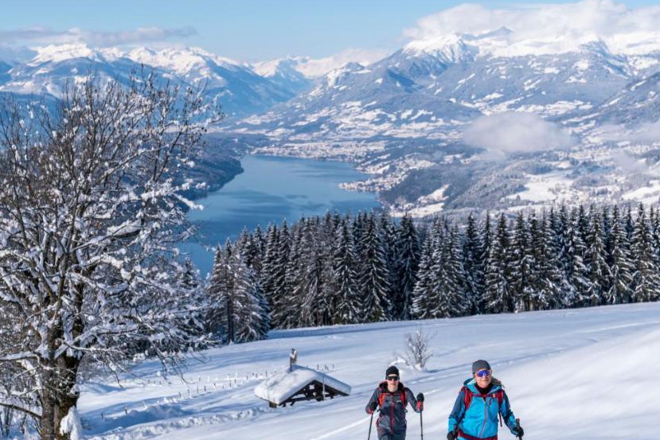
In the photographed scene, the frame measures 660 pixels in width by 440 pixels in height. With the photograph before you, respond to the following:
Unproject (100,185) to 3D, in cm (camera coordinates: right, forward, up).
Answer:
(-620, 1915, 91)

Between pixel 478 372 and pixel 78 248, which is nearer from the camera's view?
pixel 478 372

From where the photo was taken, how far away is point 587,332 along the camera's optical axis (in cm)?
3833

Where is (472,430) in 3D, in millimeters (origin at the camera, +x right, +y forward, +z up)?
(1620, 7719, -2395)

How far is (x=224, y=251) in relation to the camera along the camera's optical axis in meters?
64.1

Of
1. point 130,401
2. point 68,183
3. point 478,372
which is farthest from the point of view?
point 130,401

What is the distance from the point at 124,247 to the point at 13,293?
3304 millimetres

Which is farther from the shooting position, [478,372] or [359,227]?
[359,227]

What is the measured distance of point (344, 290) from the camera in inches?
2562

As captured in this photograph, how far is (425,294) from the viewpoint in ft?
207

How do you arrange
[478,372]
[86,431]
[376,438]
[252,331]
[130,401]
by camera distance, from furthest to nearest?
[252,331] → [130,401] → [86,431] → [376,438] → [478,372]

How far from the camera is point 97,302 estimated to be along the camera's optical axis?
19.4 m

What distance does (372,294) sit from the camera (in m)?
65.3

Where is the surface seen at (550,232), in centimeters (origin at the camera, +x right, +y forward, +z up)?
(2080, 6506, -122)

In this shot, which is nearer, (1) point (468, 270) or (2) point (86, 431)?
(2) point (86, 431)

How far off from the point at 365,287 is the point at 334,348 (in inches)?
958

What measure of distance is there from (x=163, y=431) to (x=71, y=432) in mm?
3299

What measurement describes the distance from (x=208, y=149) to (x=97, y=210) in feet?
15.0

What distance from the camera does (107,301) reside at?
19.6 metres

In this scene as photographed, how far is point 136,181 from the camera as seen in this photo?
20808 millimetres

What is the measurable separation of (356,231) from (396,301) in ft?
28.1

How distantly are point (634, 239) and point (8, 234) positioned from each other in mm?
62927

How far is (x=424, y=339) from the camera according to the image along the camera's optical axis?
3554 centimetres
